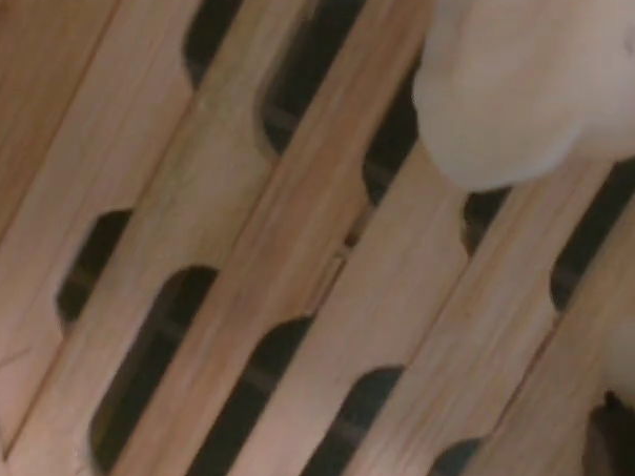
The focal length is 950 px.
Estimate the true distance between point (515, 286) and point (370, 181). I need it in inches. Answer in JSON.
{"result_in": 0.9}

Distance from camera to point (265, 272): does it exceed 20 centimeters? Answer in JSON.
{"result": false}

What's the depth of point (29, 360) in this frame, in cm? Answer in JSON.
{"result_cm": 13.5}

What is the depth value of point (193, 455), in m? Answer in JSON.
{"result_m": 0.136}

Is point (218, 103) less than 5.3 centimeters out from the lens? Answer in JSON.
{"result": false}

